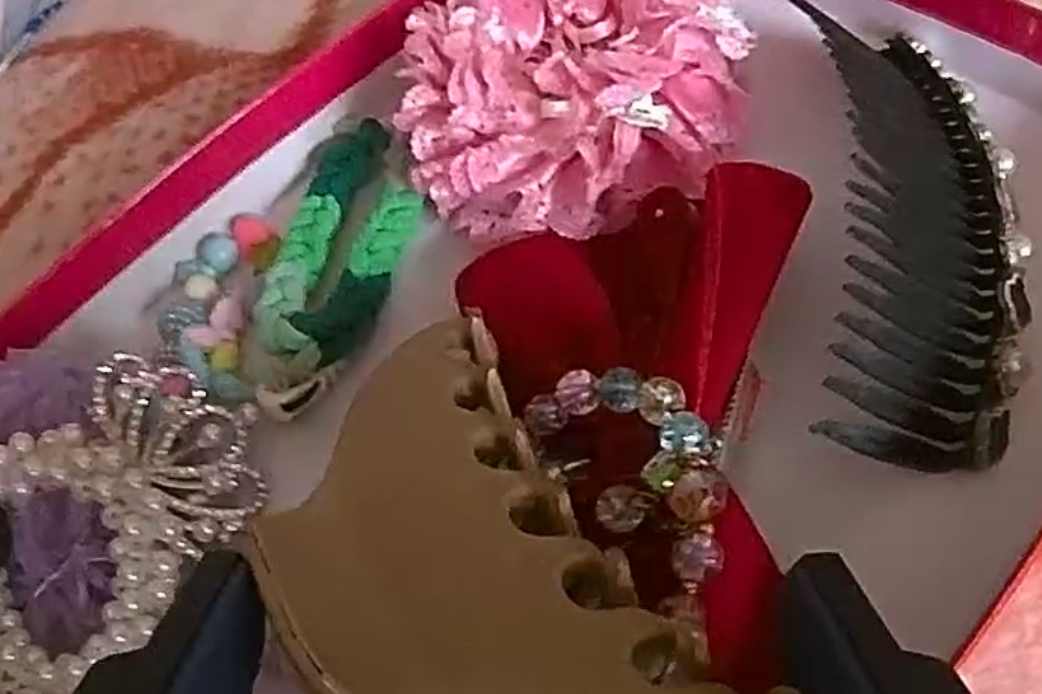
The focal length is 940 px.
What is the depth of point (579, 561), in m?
0.117
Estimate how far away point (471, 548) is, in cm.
12.0
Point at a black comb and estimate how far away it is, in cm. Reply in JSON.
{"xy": [935, 269], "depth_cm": 16.7}
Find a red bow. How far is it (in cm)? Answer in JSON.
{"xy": [693, 254], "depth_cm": 17.4}
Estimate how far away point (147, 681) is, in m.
0.086
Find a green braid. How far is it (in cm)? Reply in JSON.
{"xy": [345, 254], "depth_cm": 22.0}
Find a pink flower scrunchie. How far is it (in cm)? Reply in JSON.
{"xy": [572, 88], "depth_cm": 20.2}
